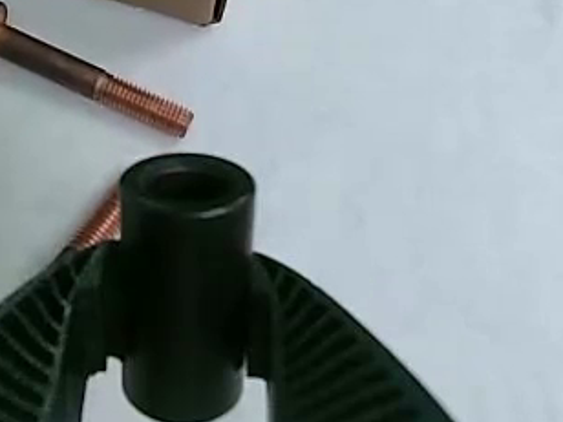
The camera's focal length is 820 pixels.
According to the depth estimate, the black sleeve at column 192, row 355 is 0.129 m from the camera.
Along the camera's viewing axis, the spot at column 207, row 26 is 0.262 m out.
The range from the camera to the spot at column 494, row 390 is 0.241 m.
